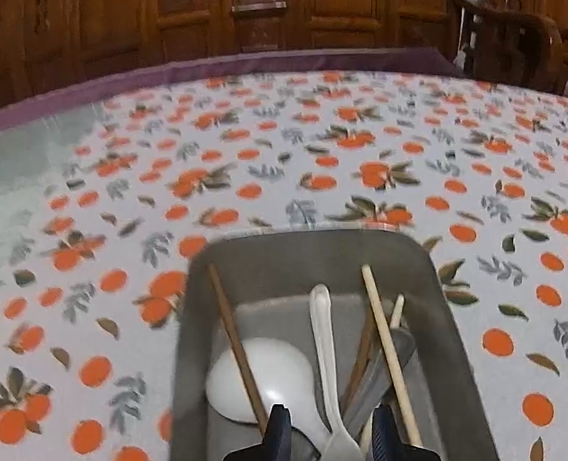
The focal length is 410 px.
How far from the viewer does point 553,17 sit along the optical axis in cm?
105.5

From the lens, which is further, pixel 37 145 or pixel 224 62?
pixel 224 62

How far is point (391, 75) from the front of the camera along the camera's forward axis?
0.598 metres

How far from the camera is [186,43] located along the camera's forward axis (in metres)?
1.128

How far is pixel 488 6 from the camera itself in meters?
0.855

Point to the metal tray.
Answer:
(465, 349)

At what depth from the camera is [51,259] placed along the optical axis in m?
0.299

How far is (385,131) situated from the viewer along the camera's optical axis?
434 mm

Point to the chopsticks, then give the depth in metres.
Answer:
(389, 356), 0.187 metres

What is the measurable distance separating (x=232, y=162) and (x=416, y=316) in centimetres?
24.1

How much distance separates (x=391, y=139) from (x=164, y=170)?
23.2 cm

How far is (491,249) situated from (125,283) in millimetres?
268

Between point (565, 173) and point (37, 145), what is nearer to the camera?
point (565, 173)

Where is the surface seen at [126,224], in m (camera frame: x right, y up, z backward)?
(-0.132, 0.009, -0.324)

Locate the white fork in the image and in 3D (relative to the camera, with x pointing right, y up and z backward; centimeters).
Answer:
(336,455), at (2.0, -9.1, -14.6)

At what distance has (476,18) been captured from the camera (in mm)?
945

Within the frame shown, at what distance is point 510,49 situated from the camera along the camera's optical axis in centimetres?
77.3

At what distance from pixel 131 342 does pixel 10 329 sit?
0.110 m

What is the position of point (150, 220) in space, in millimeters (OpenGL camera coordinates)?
(-110, 12, -325)

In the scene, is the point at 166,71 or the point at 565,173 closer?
the point at 565,173
